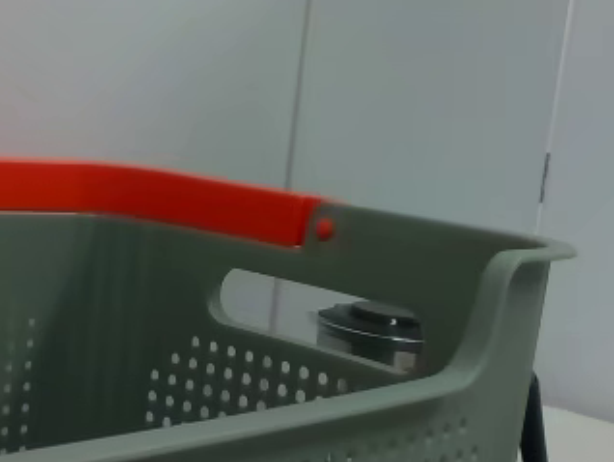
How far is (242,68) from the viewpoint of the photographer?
0.65 metres

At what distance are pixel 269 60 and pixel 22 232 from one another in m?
0.21

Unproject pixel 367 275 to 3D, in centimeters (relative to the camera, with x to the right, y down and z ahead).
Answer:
(2.4, 1.8, 47.8)

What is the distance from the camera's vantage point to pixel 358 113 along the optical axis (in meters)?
0.75

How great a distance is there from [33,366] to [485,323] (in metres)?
0.26

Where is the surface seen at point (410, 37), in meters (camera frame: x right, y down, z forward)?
(0.068, -0.128, 0.786)

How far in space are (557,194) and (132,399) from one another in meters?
0.55

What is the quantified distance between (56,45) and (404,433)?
29.3 centimetres

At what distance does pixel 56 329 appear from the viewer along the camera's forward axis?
54.1 centimetres

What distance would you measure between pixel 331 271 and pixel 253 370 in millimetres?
60

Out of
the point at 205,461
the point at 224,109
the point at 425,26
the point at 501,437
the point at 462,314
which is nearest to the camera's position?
the point at 205,461

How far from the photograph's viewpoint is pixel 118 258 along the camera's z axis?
21.52 inches

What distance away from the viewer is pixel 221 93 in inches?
25.37

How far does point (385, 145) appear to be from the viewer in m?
0.78

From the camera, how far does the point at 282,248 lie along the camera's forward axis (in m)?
0.51

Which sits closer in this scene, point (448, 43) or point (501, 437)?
point (501, 437)

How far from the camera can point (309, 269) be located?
1.635 ft

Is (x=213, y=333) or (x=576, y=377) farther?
(x=576, y=377)

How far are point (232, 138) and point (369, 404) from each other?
367mm

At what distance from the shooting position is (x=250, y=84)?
2.174 ft

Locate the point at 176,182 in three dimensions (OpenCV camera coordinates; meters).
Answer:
(-0.060, -0.022, 0.543)

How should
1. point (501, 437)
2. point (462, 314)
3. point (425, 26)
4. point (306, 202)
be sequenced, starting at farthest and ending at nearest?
1. point (425, 26)
2. point (306, 202)
3. point (462, 314)
4. point (501, 437)
